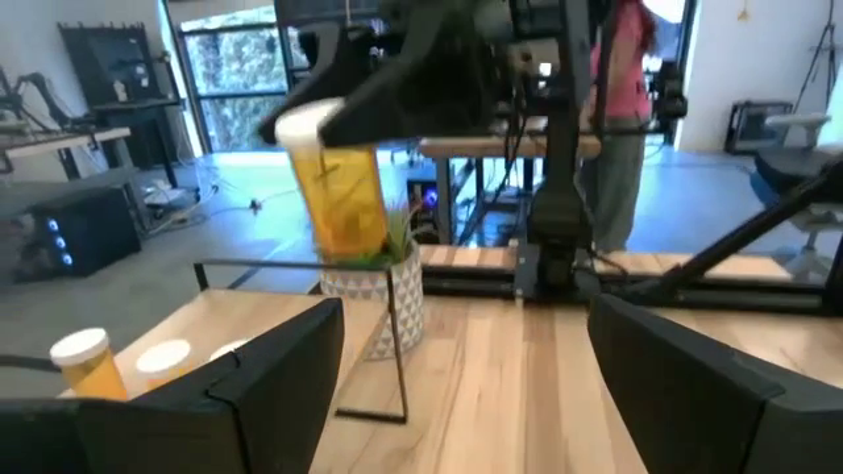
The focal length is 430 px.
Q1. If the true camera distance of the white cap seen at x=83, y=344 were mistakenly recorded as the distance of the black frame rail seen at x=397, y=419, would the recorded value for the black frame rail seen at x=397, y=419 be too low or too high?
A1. too low

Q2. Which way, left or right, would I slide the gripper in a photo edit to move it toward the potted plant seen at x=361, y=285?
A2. left

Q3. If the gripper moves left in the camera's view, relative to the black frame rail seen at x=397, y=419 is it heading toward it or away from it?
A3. toward it

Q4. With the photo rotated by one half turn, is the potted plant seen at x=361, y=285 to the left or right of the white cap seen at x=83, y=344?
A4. left

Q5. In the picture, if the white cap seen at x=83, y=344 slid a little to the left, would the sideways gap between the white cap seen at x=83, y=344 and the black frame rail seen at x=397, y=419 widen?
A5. yes

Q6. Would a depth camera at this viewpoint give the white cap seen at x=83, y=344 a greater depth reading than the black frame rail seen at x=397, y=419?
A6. no

